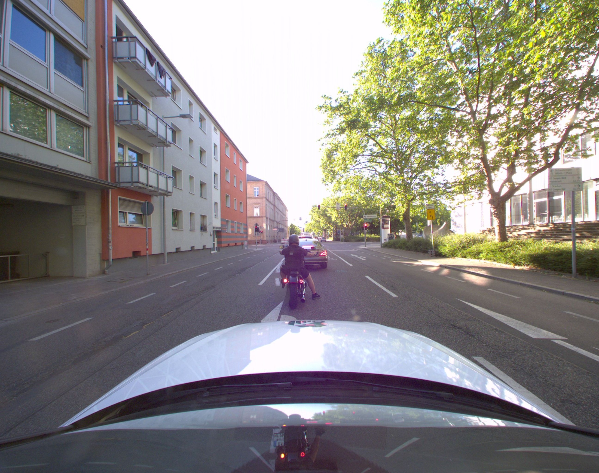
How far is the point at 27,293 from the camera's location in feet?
21.7

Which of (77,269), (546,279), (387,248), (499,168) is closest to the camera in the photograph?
(546,279)

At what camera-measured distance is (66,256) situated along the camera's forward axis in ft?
29.7

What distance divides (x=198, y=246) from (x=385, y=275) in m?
14.5

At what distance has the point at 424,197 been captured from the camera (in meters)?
21.8

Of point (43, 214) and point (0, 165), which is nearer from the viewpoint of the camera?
point (0, 165)

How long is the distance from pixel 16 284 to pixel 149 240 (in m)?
4.97

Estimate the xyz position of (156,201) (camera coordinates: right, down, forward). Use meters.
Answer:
(-8.35, -1.89, 12.72)

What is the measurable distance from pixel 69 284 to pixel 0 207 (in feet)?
16.9

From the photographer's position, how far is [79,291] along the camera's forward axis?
22.8ft

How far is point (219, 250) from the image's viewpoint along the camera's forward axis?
73.3 feet

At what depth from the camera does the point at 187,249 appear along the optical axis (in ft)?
52.2

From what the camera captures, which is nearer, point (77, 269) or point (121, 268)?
point (77, 269)

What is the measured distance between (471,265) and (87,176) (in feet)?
55.3

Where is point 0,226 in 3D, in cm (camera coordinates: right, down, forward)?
(-1234, -34, 911)

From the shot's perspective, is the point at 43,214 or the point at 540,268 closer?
the point at 540,268

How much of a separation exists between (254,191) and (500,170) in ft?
141

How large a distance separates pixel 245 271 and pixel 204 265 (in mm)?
4333

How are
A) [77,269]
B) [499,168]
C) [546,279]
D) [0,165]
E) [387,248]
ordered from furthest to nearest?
[387,248] → [499,168] → [77,269] → [546,279] → [0,165]

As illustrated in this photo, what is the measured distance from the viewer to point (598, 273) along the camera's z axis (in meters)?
6.84

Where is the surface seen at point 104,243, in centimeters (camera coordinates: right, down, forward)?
(-843, 34, 947)

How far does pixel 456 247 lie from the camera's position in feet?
43.1

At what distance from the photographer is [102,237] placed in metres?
9.51
